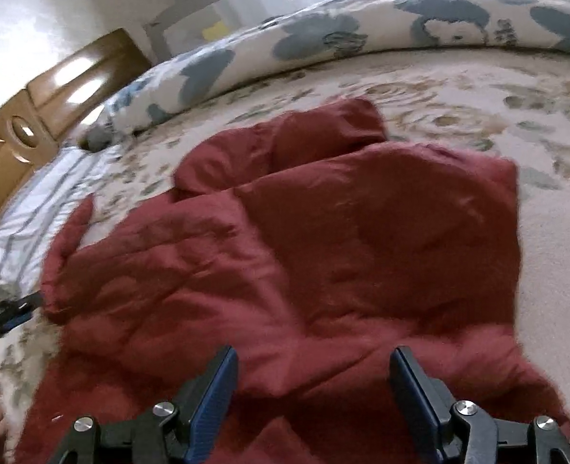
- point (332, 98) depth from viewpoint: 44.8 cm
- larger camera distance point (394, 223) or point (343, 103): point (343, 103)
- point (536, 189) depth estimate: 18.7 cm
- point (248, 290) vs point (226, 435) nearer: point (226, 435)
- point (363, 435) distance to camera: 10.3 cm
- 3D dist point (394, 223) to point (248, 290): 9.1 cm
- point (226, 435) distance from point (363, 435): 7.0 cm
